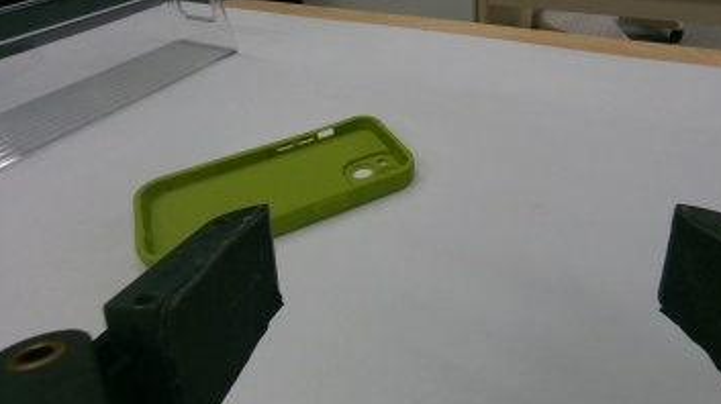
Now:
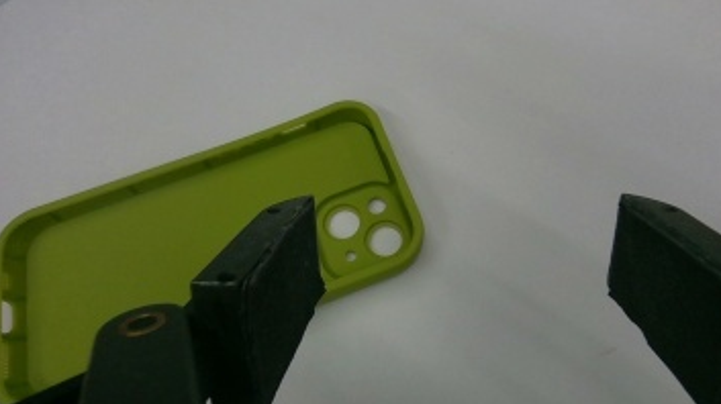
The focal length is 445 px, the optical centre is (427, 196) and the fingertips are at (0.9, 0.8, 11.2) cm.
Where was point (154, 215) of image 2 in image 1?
[234, 181]
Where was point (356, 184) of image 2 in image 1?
[368, 154]
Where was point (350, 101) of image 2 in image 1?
[362, 115]
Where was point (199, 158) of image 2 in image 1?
[262, 148]
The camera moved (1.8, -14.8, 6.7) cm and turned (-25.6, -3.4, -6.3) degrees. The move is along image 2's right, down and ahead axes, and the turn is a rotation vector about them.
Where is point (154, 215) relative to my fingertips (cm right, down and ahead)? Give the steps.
Same point in image 1: (234, 181)
Lens distortion: small
Without the rotation = (234, 181) rotated by (25.6, 3.4, 6.3) degrees = (256, -56)
Disparity in y = -56 - 215 = -271 px
Pixels from centre = -56 - 196 = -252 px
Depth = (focal length * move down - pixels from centre * move ahead) / disparity = (445 * (-14.8) - (-252) * 6.7) / (-271) = (-6586 - (-1688.4)) / (-271) = -4897.6 / (-271) = 18.1 cm
Right of the camera = (x - centre x) * depth / focal length = (154 - 427) * 18.1 / 445 = -11.1 cm
Down from the camera = (y - centre y) * depth / focal length = (215 - 196) * 18.1 / 445 = 0.8 cm
Offset = (right, down, depth) - fingertips = (-11.1, 0.8, 18.1) - (0.9, 0.8, 11.2) = (-12.0, 0.0, 6.9) cm
Between the fingers? no
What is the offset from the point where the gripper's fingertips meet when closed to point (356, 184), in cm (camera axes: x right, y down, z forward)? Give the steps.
Same point in image 1: (368, 154)
Lens distortion: small
Without the rotation = (368, 154) rotated by (25.6, 3.4, 6.3) degrees = (406, -76)
Disparity in y = -76 - 184 = -260 px
Pixels from centre = -76 - 196 = -272 px
Depth = (focal length * move down - pixels from centre * move ahead) / disparity = (445 * (-14.8) - (-272) * 6.7) / (-260) = (-6586 - (-1822.4)) / (-260) = -4763.6 / (-260) = 18.3 cm
Right of the camera = (x - centre x) * depth / focal length = (356 - 427) * 18.3 / 445 = -2.9 cm
Down from the camera = (y - centre y) * depth / focal length = (184 - 196) * 18.3 / 445 = -0.5 cm
Offset = (right, down, depth) - fingertips = (-2.9, -0.5, 18.3) - (0.9, 0.8, 11.2) = (-3.8, -1.3, 7.1) cm
Between the fingers? no
